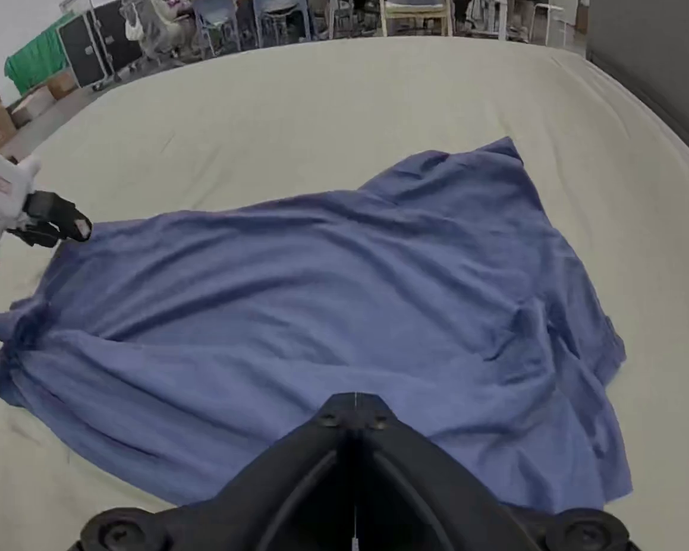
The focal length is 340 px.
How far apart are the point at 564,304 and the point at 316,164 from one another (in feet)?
1.130

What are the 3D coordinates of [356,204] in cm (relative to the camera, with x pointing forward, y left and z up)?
(35.5, -1.3, 7.5)

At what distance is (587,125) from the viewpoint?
451mm

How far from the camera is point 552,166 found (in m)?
0.385

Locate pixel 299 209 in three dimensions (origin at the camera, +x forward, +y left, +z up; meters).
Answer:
(0.366, 0.050, 0.072)

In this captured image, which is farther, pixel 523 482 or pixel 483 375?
pixel 483 375

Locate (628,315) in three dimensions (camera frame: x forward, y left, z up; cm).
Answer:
(23.7, -25.8, -4.0)

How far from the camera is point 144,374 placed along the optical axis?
254 mm

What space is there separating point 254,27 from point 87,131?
2.876m

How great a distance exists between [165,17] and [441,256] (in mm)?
4052

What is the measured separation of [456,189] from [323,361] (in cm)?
23.2

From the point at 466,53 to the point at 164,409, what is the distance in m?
1.001

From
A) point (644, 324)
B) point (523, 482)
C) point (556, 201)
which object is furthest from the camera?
point (556, 201)

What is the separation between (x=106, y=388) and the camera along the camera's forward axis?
24.7cm

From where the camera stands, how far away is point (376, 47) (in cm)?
84.1

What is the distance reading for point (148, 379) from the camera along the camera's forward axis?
0.251 metres

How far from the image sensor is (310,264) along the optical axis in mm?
322

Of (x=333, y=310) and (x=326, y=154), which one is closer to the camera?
(x=333, y=310)

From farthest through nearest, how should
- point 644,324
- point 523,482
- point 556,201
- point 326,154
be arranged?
point 326,154
point 556,201
point 644,324
point 523,482

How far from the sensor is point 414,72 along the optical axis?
65.5 centimetres

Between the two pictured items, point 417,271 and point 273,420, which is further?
point 417,271

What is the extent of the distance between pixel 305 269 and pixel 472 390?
181mm

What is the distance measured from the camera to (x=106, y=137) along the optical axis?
698mm
